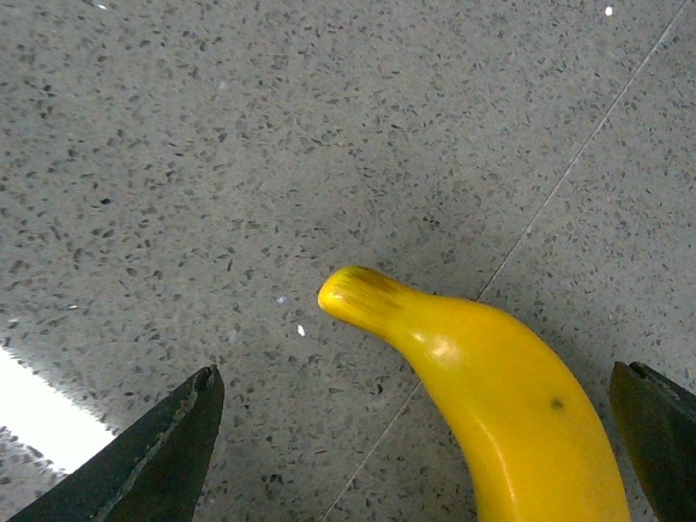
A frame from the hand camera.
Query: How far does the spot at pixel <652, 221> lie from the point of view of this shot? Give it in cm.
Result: 18.3 centimetres
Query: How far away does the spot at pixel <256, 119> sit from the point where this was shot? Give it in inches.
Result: 6.3 inches
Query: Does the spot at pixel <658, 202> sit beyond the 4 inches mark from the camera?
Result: yes
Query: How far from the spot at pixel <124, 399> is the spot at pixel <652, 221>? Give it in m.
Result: 0.197 metres
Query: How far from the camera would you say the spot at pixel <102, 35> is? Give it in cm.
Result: 15.7 centimetres
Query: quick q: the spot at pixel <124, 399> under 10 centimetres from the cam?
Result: no
